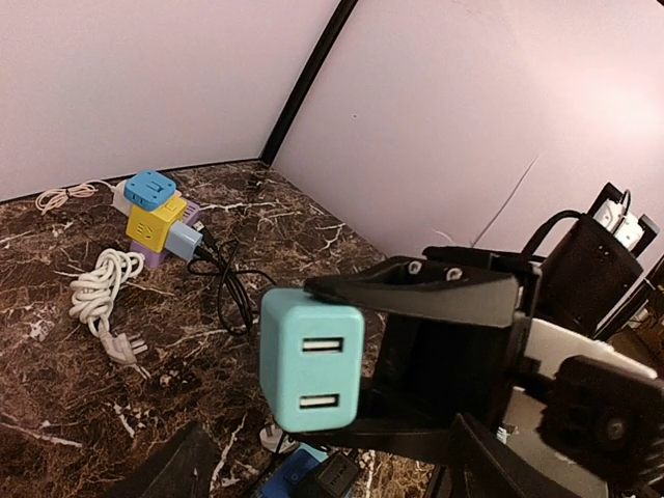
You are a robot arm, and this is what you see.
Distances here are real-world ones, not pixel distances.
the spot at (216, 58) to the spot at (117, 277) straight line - 48.1 centimetres
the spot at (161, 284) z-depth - 45.1 centimetres
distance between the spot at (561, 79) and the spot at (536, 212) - 31.7 centimetres
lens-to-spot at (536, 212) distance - 72.1 centimetres
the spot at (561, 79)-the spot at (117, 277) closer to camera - the spot at (117, 277)
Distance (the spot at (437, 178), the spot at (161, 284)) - 65.8 centimetres
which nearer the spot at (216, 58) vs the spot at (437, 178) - the spot at (216, 58)
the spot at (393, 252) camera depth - 93.0 centimetres
